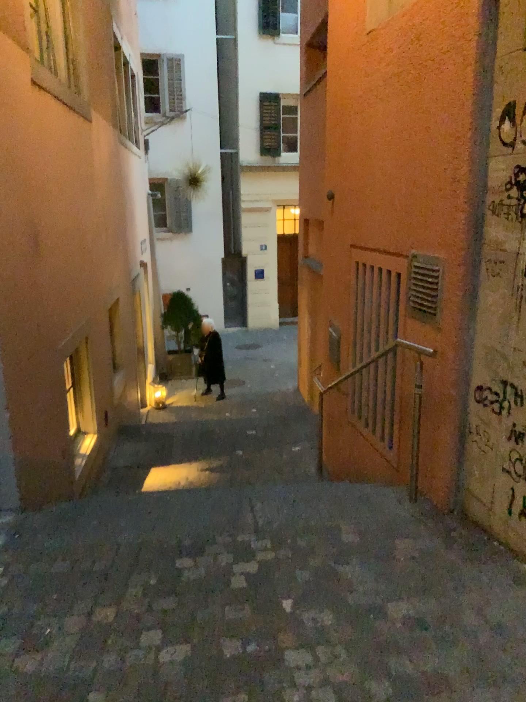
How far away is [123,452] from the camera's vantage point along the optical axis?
4.66 m

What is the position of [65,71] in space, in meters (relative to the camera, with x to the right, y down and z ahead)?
(-1.56, -2.16, 4.64)

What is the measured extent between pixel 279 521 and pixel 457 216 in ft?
5.74

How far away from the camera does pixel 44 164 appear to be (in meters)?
3.95

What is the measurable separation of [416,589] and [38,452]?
216cm

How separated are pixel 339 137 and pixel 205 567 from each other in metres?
3.25

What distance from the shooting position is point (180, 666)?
6.41 ft

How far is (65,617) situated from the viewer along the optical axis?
7.38ft

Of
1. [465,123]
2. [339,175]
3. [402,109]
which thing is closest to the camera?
[465,123]

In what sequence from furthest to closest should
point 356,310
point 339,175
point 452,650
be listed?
point 339,175
point 356,310
point 452,650

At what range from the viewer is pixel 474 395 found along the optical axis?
2902 millimetres

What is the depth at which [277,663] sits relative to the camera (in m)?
1.95

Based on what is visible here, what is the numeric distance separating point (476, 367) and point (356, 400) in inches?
59.0

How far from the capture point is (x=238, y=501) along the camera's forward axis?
10.6ft

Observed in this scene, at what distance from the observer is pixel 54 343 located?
387cm

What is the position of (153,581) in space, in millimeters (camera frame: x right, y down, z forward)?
(-461, 1010, 2480)

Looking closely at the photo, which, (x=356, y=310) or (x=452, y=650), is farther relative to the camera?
(x=356, y=310)

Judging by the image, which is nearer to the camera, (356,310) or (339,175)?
(356,310)

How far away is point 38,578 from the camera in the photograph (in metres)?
2.52

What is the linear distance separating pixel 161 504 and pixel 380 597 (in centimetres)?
140

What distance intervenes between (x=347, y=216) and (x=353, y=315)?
73cm

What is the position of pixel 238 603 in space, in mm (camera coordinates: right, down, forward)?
(-93, 1022, 2297)

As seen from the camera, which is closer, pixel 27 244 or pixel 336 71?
pixel 27 244
